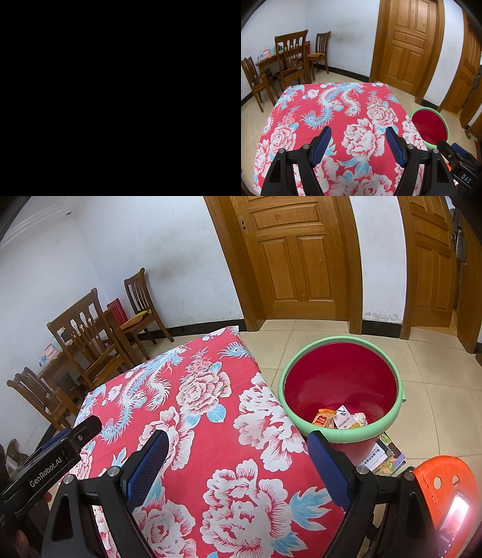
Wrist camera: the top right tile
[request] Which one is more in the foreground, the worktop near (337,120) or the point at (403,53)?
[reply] The worktop near (337,120).
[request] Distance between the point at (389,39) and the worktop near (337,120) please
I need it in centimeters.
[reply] 155 centimeters.
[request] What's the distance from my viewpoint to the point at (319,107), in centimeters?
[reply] 32 centimeters.
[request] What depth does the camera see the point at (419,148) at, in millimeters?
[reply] 224 millimeters.
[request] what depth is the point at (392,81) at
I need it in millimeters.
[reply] 1604 millimeters.
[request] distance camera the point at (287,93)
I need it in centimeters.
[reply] 37 centimeters.
